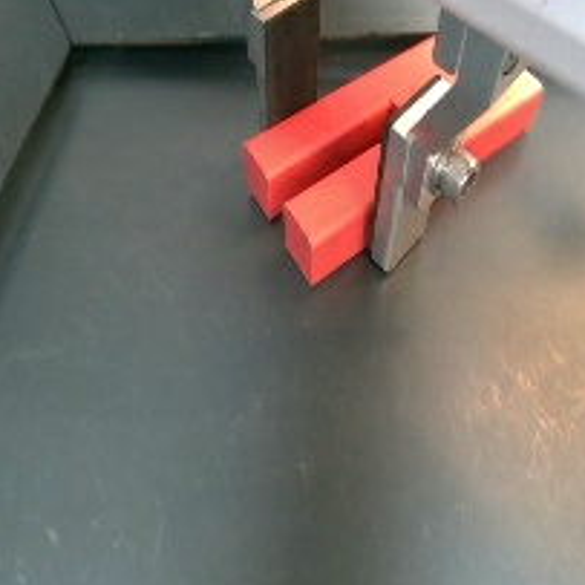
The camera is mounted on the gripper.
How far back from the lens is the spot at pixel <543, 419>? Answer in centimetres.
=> 11.4 cm.
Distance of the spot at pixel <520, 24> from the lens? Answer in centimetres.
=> 6.2 cm.
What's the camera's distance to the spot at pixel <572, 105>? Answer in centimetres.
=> 17.3 cm.
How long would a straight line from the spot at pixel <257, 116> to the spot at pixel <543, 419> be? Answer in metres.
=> 0.125 m.
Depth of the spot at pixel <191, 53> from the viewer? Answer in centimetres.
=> 19.7 cm.
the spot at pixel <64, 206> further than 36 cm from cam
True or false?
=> False.
